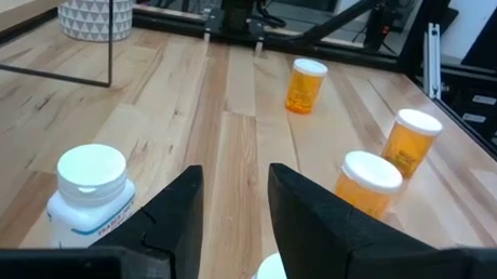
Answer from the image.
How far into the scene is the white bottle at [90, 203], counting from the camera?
19.5 cm
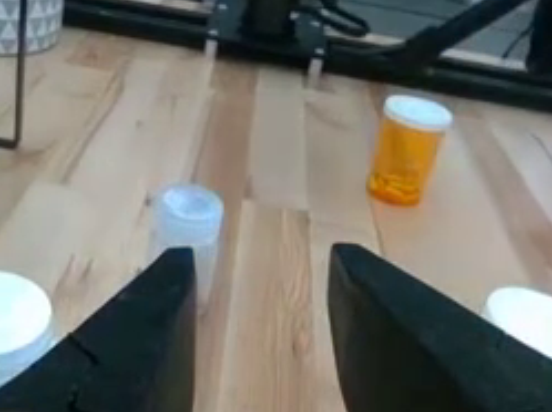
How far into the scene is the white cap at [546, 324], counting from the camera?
27.9 cm
